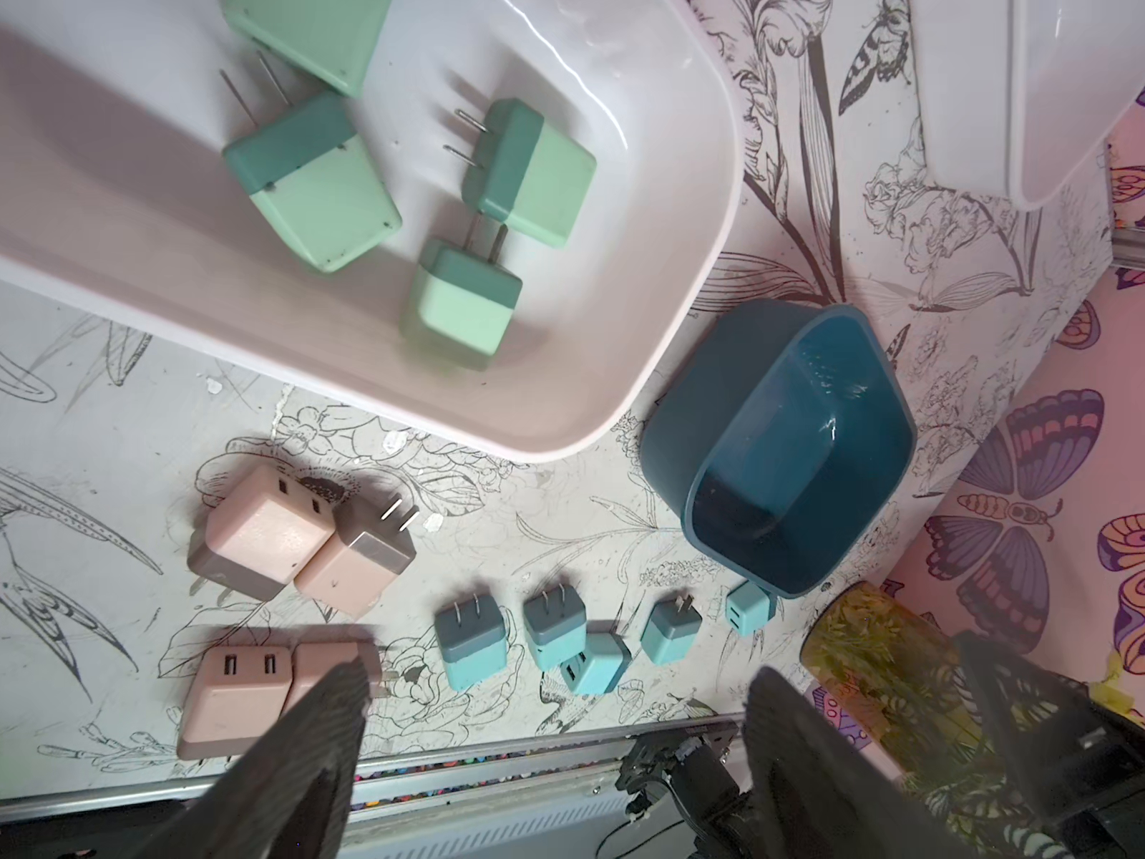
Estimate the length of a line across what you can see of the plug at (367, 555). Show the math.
True span ≈ 3.8 cm
Edge pixels: (333, 535), (398, 574)
Apparent span = √((398 − 333)² + (574 − 535)²) = 76 px
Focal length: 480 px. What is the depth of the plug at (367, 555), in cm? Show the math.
Depth = focal length × true span ÷ apparent span = 480 × 3.8 ÷ 76 = 24.0 cm
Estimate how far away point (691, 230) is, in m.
0.219
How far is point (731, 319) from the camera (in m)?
0.312
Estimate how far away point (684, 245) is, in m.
0.221
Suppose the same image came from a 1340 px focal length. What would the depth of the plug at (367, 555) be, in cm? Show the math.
Depth = focal length × true span ÷ apparent span = 1340 × 3.8 ÷ 76 = 67.0 cm
